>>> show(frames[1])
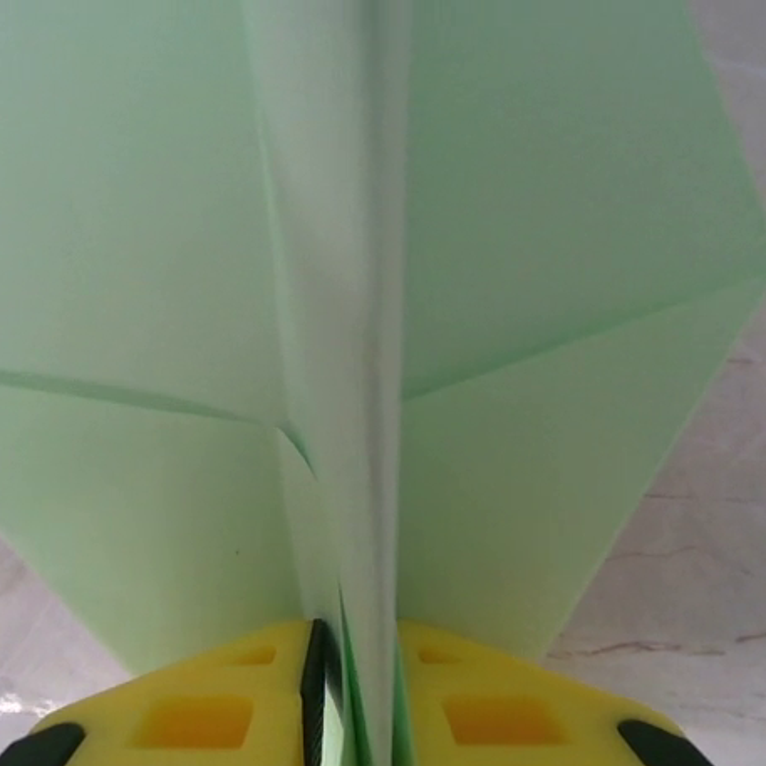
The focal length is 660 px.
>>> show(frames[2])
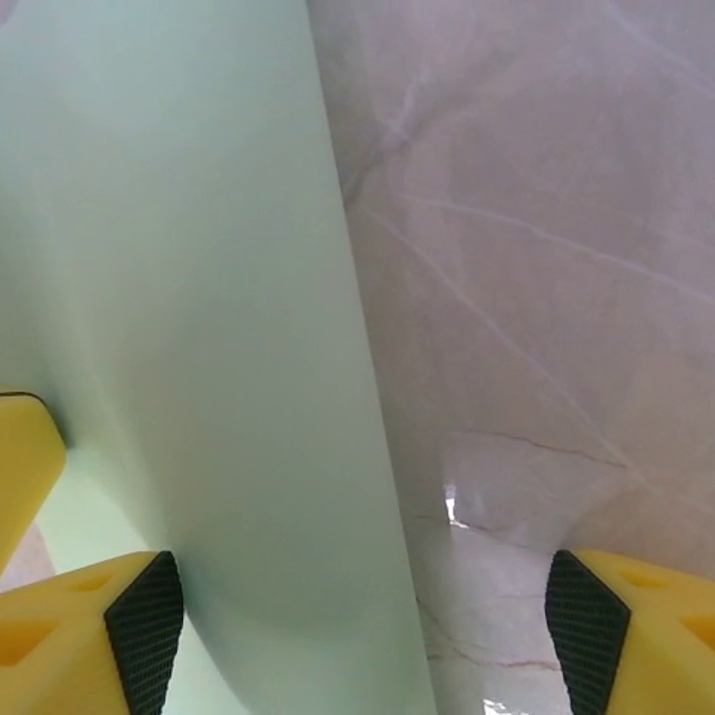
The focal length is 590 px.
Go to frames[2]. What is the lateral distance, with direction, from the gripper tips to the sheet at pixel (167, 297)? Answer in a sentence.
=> The lateral move that lines the hand up with the sheet at pixel (167, 297) is 0.032 m left.
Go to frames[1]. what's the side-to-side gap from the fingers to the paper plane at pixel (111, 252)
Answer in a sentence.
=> The off-center distance of the paper plane at pixel (111, 252) from the gripper centerline is 0.029 m left.
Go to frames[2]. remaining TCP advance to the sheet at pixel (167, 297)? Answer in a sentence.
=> Projected onto the approach axis, the distance from the fingertips to the sheet at pixel (167, 297) comes to 0.022 m.
